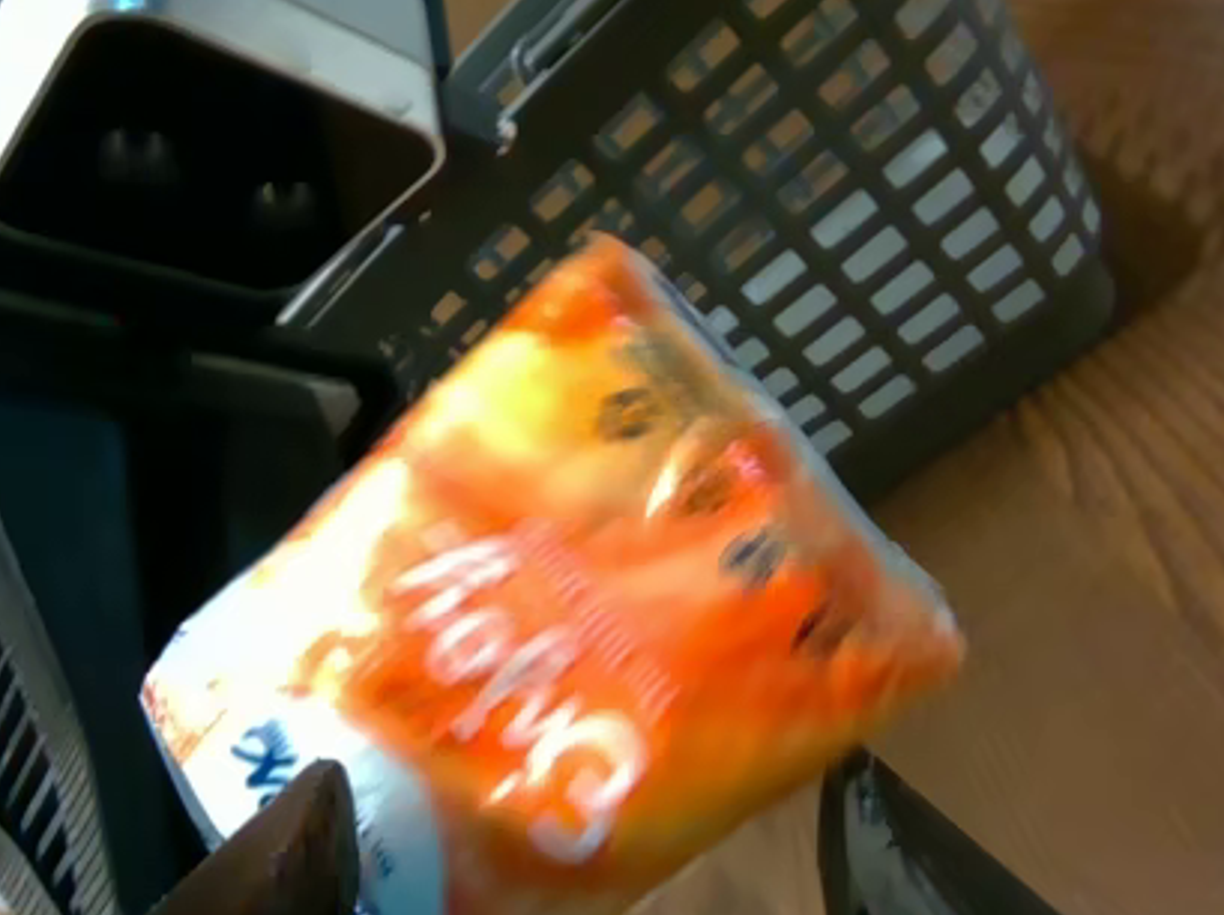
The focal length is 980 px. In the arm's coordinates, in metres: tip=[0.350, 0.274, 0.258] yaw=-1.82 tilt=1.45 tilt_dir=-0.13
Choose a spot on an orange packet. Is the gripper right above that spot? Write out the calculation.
Orange packet: pixel (585, 620)
Where the gripper would land: (564, 833)
Gap right in the picture ≈ 0.014 m
Gap up in the picture ≈ 0.010 m
Picture right, in the arm's axes = (cos(yaw), sin(yaw)) = (cos(-1.82), sin(-1.82)) = (-0.247, -0.969)
Picture up, in the arm's axes = (-sin(yaw), cos(yaw)) = (0.969, -0.247)
Move = gap right · picture right + gap up · picture up = 0.014 · (-0.247, -0.969) + 0.010 · (0.969, -0.247) = (0.006, -0.016) m
Target = tip + move = (0.350, 0.274) + (0.006, -0.016) = (0.356, 0.258) m
Distance to move = √(0.006² + (-0.016)²) = 0.017 m
Lined up (within 0.02 m)? 0.017 < 0.02, so yes
